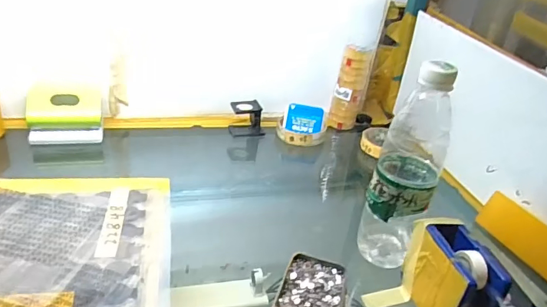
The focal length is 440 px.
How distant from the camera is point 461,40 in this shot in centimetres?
68.4

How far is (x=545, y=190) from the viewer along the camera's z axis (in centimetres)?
54.8

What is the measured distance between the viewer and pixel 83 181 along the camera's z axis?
0.569 metres

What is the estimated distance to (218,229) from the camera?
79.0 cm

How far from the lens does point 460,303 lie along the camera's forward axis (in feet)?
1.257

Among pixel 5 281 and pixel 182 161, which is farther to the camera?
pixel 182 161

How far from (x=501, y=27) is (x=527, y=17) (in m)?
0.065

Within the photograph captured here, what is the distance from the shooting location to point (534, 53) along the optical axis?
0.764m

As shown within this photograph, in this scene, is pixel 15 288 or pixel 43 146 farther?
pixel 43 146

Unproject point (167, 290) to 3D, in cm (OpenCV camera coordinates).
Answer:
(-10.3, 13.3, 43.0)

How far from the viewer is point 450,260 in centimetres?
39.8

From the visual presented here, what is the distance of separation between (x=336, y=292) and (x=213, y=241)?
1.192 feet

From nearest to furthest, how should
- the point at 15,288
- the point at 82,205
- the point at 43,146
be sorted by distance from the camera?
the point at 15,288, the point at 82,205, the point at 43,146

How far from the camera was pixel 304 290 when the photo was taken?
0.436 metres

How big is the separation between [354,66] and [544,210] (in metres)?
0.369

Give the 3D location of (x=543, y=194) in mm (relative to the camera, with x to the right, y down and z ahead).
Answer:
(334, 50, 550)

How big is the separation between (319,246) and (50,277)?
1.585ft

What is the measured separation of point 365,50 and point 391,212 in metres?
0.388

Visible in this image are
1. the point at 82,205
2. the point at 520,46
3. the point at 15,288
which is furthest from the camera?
the point at 520,46

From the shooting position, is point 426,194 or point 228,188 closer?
point 426,194

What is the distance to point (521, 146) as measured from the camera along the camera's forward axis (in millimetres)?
584

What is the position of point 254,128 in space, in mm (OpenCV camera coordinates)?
(-32, -43, 753)

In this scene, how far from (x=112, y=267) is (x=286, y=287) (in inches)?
6.88
